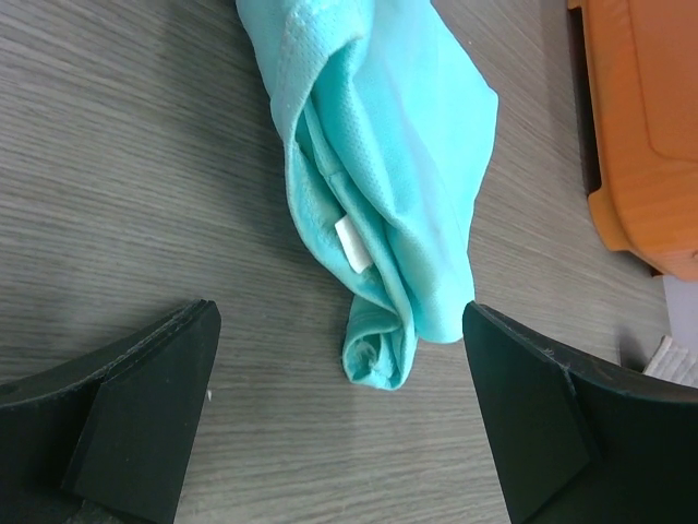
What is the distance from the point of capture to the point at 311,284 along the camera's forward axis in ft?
0.619

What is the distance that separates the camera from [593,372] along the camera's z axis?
85mm

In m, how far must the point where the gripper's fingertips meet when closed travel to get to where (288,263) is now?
0.045

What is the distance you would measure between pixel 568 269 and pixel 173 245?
33.1 centimetres

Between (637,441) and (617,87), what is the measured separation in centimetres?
46.6

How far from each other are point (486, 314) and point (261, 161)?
0.113 meters

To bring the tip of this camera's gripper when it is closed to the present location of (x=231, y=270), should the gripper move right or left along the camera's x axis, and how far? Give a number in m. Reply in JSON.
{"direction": "left", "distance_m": 0.042}

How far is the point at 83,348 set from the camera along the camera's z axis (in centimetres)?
12.9

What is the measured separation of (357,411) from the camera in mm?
192

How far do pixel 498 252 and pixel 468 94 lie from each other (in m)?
0.109

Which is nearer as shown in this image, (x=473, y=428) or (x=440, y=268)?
(x=440, y=268)

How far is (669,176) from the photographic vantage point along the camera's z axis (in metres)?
0.371

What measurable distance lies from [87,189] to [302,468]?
0.422ft

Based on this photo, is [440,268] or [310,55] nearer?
[310,55]

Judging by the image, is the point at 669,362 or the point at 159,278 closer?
the point at 159,278

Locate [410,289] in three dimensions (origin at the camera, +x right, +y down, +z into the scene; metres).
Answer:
(0.023, 0.010, 0.165)

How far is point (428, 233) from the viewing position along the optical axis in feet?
0.496

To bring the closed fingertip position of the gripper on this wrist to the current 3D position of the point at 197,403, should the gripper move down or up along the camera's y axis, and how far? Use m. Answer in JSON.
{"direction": "down", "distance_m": 0.024}

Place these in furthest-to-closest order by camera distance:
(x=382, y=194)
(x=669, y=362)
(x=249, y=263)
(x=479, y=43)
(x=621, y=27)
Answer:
(x=621, y=27) → (x=669, y=362) → (x=479, y=43) → (x=249, y=263) → (x=382, y=194)

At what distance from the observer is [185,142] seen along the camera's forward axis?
16.3cm

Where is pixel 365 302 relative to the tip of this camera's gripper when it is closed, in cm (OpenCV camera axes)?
(1.0, -0.1, 3.8)

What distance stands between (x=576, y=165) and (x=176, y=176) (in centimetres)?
39.9

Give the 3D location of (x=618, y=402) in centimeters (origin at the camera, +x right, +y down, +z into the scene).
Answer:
(4.2, 2.2, 6.7)

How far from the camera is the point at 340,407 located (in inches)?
7.34

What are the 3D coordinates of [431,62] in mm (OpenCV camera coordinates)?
(42, -104, 221)

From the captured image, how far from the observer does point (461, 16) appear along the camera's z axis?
0.326m

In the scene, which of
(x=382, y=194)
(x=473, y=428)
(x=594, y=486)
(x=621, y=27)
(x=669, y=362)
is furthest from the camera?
(x=621, y=27)
